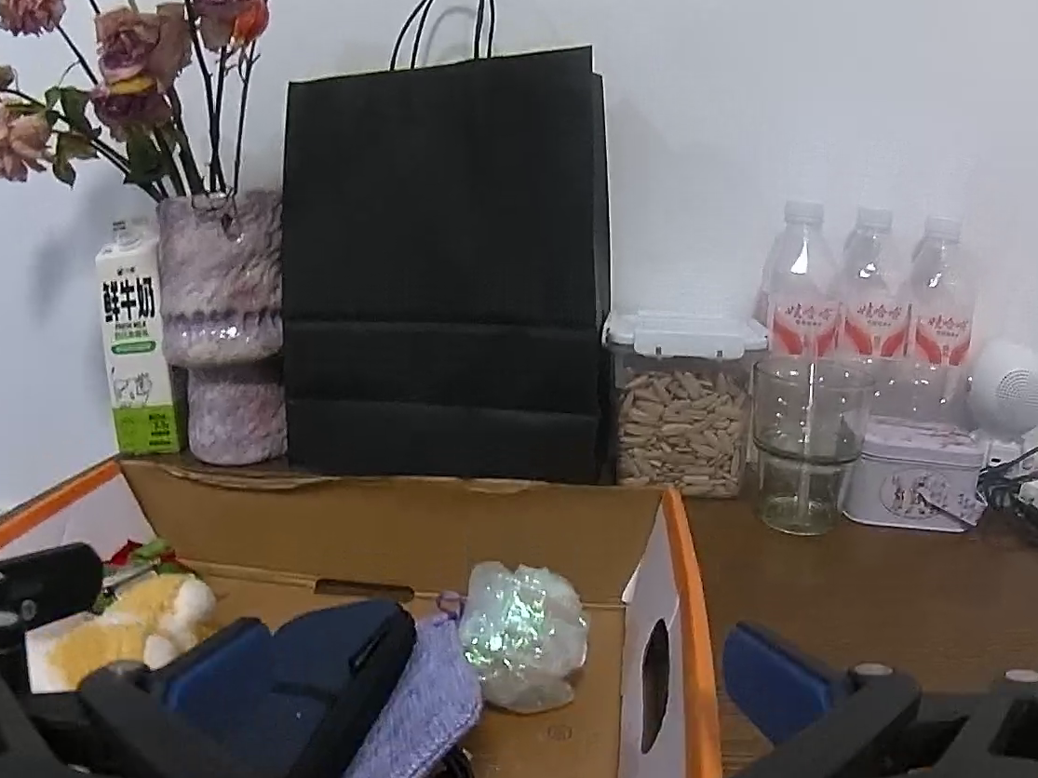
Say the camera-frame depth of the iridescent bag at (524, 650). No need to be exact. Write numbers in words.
twenty-seven centimetres
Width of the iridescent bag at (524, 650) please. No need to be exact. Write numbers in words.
five centimetres
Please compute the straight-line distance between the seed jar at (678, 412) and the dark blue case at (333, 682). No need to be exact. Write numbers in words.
thirty-four centimetres
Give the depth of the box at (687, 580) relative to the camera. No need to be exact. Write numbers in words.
twenty-five centimetres
